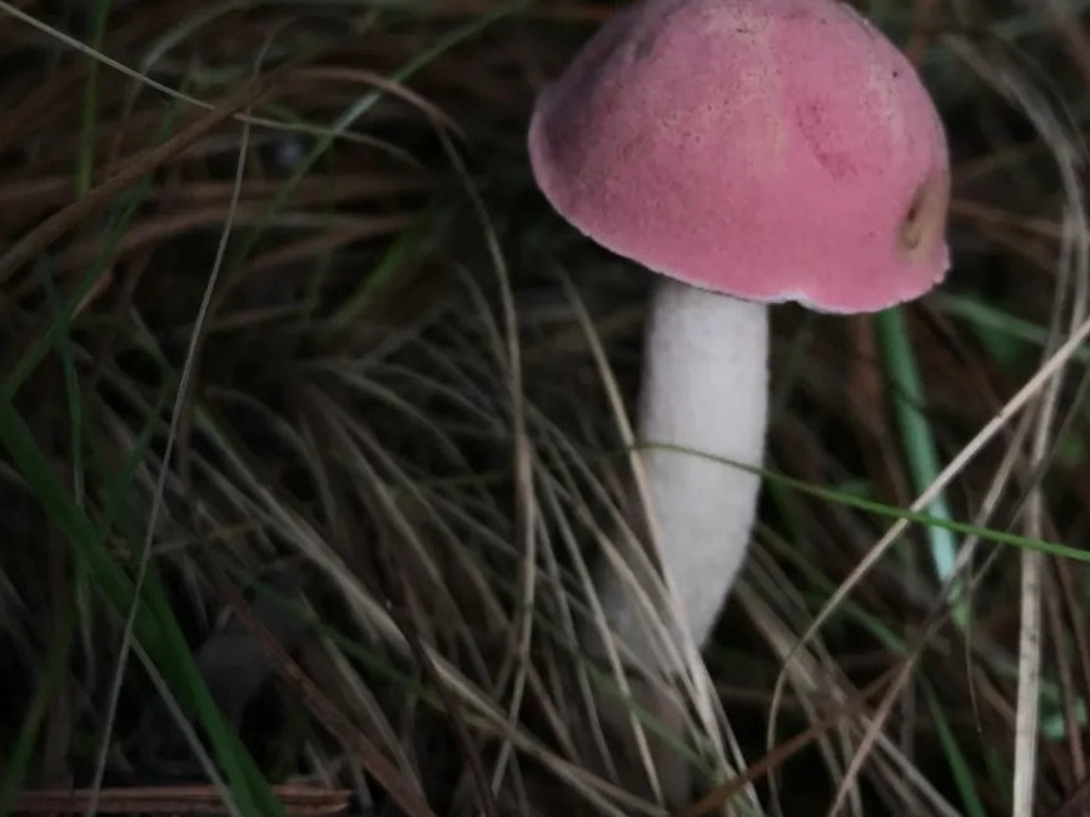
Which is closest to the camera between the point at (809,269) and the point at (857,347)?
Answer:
the point at (809,269)
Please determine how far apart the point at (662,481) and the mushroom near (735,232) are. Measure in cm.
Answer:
about 4.2 cm
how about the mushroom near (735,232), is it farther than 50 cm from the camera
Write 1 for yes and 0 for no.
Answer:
0
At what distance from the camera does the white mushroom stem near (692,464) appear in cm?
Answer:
about 22.0 cm
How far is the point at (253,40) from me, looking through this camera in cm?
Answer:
about 24.9 cm
